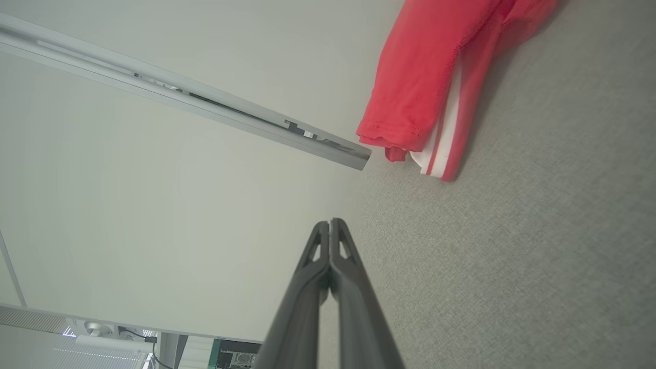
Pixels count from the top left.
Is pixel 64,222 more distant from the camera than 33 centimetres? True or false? True.
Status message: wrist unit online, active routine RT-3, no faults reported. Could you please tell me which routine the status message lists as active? RT-3
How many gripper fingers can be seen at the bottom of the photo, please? Two gripper fingers
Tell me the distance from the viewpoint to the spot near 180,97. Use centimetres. 59
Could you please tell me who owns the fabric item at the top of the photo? I can't tell from the photo who owns it.
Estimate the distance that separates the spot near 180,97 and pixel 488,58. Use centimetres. 64
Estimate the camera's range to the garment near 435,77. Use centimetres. 20
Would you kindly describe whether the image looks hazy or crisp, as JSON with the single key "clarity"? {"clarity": "hazy"}
